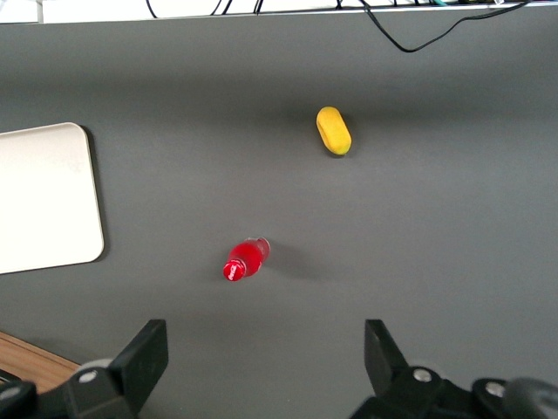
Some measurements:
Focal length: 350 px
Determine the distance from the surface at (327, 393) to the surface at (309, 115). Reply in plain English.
Measured in 3D, the distance from the surface at (327, 393) to the surface at (309, 115) is 519 millimeters.
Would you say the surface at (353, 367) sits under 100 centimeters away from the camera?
Yep
